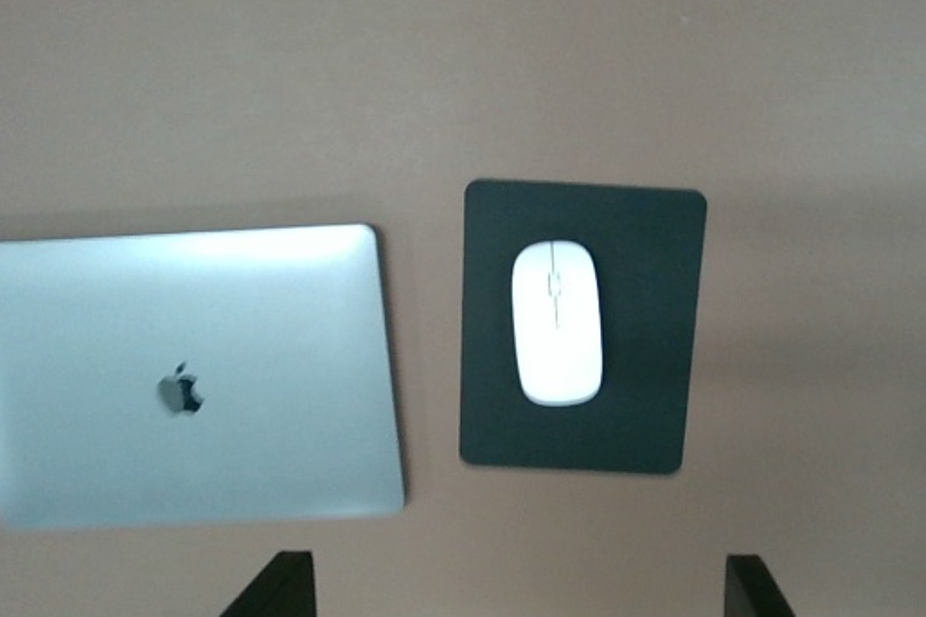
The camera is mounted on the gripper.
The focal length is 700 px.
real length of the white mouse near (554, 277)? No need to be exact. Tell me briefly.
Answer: Probably 11 cm.
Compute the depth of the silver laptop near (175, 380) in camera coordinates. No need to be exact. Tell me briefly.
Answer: Close to 49 cm.
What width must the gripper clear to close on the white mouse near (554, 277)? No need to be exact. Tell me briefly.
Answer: It measures about 6 cm.
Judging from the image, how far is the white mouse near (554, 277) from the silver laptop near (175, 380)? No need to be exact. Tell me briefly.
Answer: I'd say 28 cm.
